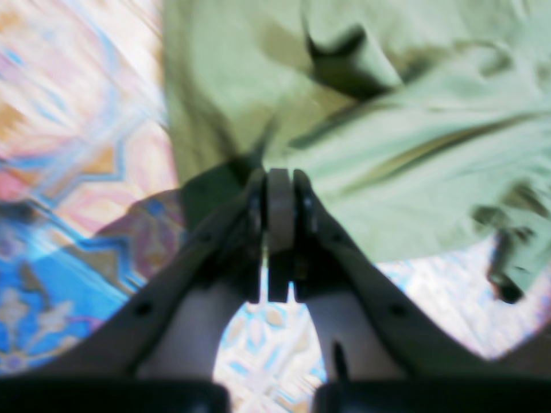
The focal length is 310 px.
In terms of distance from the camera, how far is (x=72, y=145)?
0.491 ft

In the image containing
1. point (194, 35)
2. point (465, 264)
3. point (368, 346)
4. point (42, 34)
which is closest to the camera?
point (368, 346)

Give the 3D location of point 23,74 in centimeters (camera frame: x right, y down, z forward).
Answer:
(-11.2, -5.9, 13.9)

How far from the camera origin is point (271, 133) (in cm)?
19.6

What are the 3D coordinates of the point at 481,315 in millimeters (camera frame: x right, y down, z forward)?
(249, 132, 371)

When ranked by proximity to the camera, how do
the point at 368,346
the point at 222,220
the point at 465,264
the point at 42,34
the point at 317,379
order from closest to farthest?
the point at 368,346
the point at 222,220
the point at 42,34
the point at 317,379
the point at 465,264

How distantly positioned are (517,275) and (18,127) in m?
0.482

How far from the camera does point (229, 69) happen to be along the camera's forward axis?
188mm

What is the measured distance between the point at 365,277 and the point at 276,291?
0.122 feet

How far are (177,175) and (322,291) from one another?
4.62 inches

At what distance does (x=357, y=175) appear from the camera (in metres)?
0.228

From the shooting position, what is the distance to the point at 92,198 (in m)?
0.155

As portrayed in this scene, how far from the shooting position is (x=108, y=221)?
0.159 meters

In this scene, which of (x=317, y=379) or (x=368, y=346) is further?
(x=317, y=379)

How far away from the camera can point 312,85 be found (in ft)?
0.690

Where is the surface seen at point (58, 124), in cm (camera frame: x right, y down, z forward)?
(-10.2, -3.9, 14.7)

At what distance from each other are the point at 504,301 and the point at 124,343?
1.551ft

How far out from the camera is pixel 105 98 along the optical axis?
155 mm

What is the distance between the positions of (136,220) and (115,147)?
0.039 metres

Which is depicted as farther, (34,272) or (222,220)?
(34,272)

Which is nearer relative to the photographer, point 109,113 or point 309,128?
point 109,113

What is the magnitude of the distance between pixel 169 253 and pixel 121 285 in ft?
0.094

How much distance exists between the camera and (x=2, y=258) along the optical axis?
138mm
